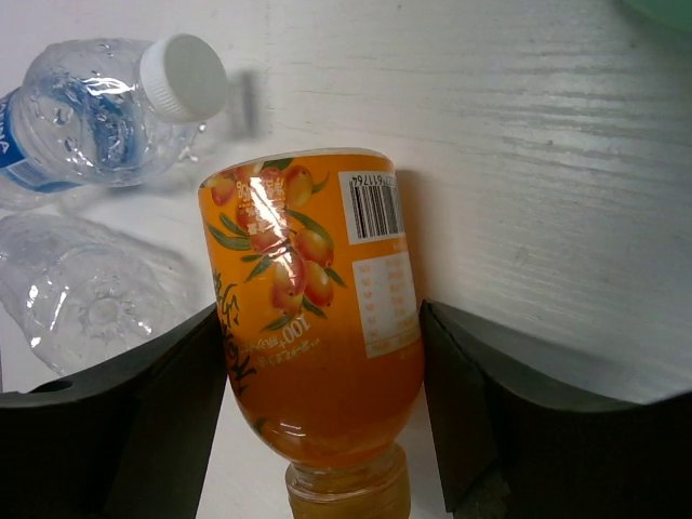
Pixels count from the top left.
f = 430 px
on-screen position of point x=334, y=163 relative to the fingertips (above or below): above
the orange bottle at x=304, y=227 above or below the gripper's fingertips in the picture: above
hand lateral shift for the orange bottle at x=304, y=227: left by 4mm
